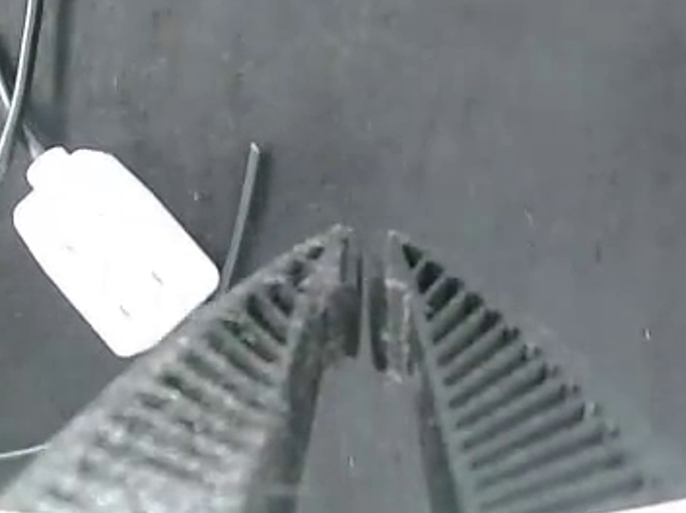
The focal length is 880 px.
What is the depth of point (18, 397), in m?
0.241
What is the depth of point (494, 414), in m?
0.093
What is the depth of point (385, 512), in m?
0.232
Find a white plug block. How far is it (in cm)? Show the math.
Pixel: (107, 241)
Edge pixels: (58, 286), (156, 198)
Apparent size = sqrt((156 - 58)^2 + (286 - 198)^2) = 132 px
Actual size ≈ 3.3 cm
Depth = focal length * actual size / apparent size = 880 * 3.3 / 132 = 22.0 cm
